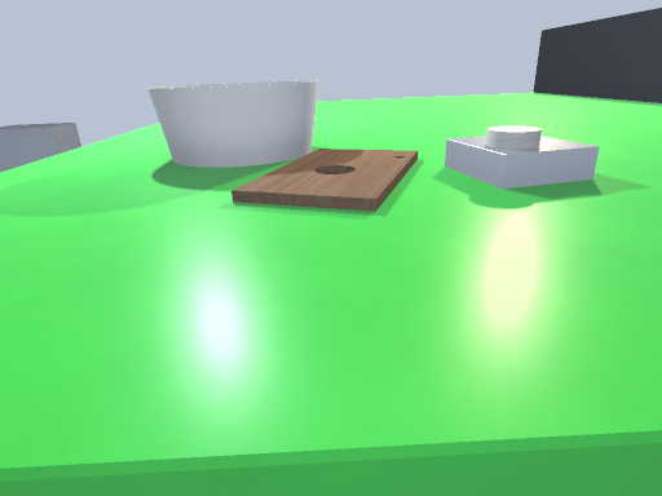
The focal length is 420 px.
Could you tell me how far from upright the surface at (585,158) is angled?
0 degrees.
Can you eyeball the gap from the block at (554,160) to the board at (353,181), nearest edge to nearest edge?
3.0 centimetres.
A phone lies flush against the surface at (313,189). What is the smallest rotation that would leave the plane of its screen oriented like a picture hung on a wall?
89 degrees.
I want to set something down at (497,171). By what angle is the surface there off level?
90 degrees.
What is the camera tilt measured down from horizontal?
22 degrees.
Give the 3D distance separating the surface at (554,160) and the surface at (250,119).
27.1 centimetres.
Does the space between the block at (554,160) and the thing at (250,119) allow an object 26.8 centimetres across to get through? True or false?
False.
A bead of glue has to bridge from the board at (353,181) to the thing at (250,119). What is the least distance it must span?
1.7 centimetres.
